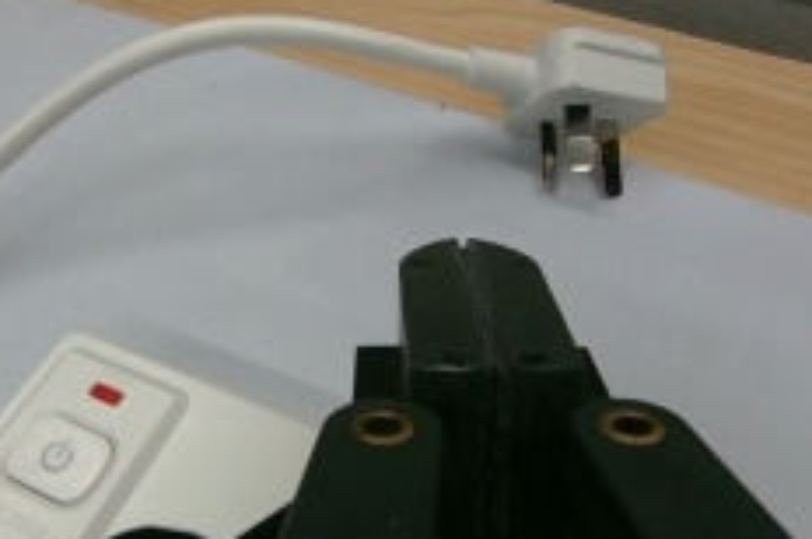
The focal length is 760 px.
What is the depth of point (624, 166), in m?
0.21
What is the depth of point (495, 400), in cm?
7.7
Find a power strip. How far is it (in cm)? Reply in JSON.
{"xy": [124, 446], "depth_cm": 13.5}
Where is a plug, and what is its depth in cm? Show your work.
Position in the image: (596, 89)
Edges: (546, 186), (621, 36)
Span in the image = √((621 - 546)² + (186 - 36)²) = 168 px
Actual span ≈ 4.2 cm
Distance = focal length × actual span / span in the image = 760 × 4.2 / 168 = 19.0 cm
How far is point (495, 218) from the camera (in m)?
0.20
